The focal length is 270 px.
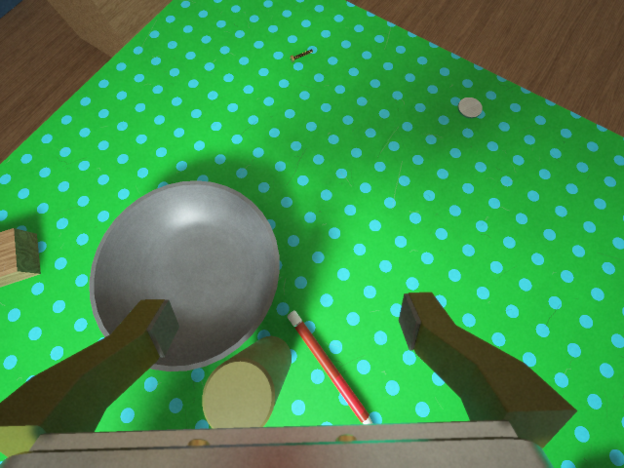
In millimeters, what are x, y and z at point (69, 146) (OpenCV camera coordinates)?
(-207, -75, 234)

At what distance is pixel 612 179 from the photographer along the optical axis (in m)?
0.220

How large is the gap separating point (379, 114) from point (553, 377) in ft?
0.764

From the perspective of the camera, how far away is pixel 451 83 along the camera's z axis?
24.5 cm

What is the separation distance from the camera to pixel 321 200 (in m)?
0.219

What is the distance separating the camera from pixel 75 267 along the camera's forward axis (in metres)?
0.208

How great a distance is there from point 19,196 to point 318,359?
0.271 meters

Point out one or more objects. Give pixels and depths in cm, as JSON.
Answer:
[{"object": "bowl", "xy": [189, 267], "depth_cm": 20.3}, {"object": "coin", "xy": [470, 107], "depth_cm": 23.6}, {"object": "cylinder", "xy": [247, 385], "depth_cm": 11.1}, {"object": "pen", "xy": [330, 369], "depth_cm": 18.1}, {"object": "bolt", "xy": [300, 55], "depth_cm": 25.0}]

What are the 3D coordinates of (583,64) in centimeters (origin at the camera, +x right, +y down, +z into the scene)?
(128.1, -79.8, 128.8)

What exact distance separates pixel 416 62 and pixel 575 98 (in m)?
1.552

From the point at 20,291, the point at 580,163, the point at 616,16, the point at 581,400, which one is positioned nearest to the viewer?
the point at 581,400

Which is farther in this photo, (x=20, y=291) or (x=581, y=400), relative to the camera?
(x=20, y=291)

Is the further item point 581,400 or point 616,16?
point 616,16

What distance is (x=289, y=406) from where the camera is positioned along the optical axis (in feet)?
0.599

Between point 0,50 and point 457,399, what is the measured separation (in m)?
2.258

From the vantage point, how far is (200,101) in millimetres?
243

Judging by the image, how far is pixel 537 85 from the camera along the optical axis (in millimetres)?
1263

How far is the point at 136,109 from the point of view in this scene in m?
0.242
